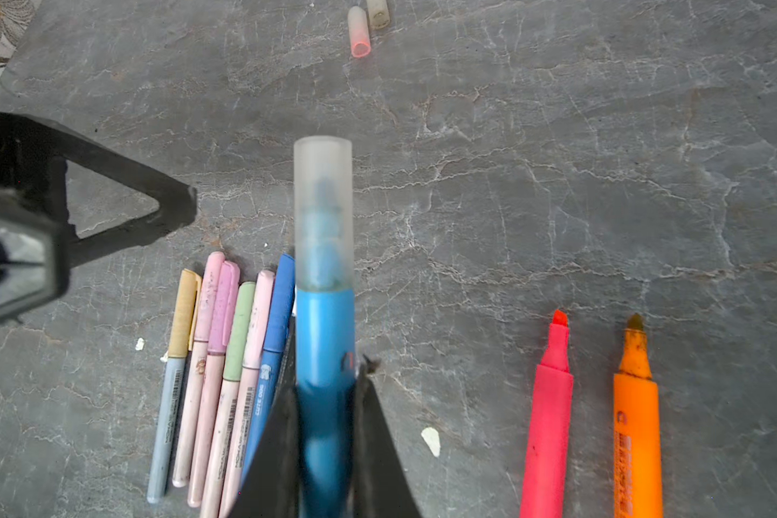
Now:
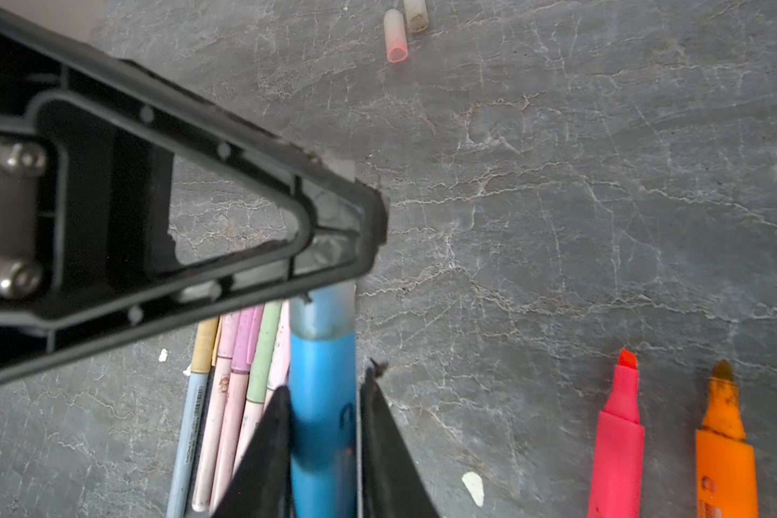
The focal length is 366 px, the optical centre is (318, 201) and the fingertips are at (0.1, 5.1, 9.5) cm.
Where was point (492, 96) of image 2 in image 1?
[446, 88]
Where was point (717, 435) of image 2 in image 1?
[630, 376]
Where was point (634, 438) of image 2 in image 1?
[564, 385]
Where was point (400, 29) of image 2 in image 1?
[363, 26]
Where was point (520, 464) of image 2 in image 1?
[471, 417]
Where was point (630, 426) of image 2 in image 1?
[561, 374]
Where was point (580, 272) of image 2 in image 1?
[522, 245]
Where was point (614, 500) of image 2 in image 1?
[547, 439]
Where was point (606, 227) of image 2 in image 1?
[544, 205]
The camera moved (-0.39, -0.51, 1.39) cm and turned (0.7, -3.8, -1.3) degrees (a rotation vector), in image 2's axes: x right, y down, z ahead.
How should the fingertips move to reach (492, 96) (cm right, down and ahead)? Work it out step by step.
Match in image 1: (446, 88)
Lens distortion: small
Corrected for the turn = (446, 88) rotated by (-0.7, 3.8, 1.3) degrees = (476, 93)
Shift in x = 476 - 492 = -16 px
Pixels from centre = 476 - 318 = 158 px
Depth = (focal length * move right - pixels from centre * move ahead) / shift = (366 * (-0.39) - 158 * 1.39) / (-16) = (-142.74 - 219.62) / (-16) = -362.36 / (-16) = 22.6 cm
Right of the camera ~ 10.7 cm
Down from the camera ~ -6.1 cm
Offset = (right, down, depth) - fingertips = (10.7, -6.1, 22.6) - (0.1, 5.1, 9.5) = (10.6, -11.2, 13.1) cm
Between the fingers? no
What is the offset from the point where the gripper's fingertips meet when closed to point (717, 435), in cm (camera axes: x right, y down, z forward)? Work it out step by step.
Match in image 1: (630, 376)
Lens distortion: small
Corrected for the turn = (630, 376) rotated by (-0.7, 3.8, 1.3) degrees = (672, 400)
Shift in x = 672 - 717 = -45 px
Pixels from centre = 672 - 318 = 354 px
Depth = (focal length * move right - pixels from centre * move ahead) / shift = (366 * (-0.39) - 354 * 1.39) / (-45) = (-142.74 - 492.06) / (-45) = -634.8 / (-45) = 14.1 cm
Right of the camera ~ 15.4 cm
Down from the camera ~ 8.5 cm
Offset = (right, down, depth) - fingertips = (15.4, 8.5, 14.1) - (0.1, 5.1, 9.5) = (15.3, 3.4, 4.6) cm
Between the fingers? no
